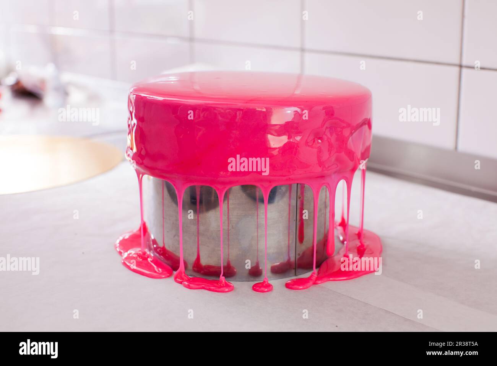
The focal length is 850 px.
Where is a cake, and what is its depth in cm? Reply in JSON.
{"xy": [251, 155], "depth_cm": 63.2}
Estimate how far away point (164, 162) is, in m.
0.65
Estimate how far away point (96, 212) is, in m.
0.82
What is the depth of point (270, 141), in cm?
63.0
